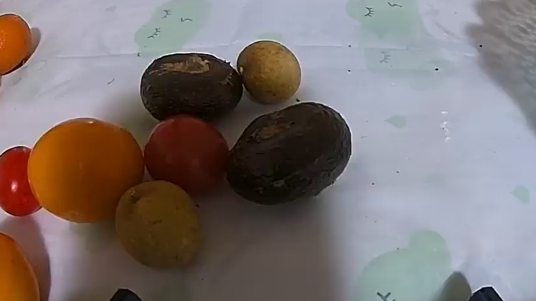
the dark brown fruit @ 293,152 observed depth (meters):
0.115
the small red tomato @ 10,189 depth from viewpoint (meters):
0.120
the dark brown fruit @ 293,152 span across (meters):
0.039
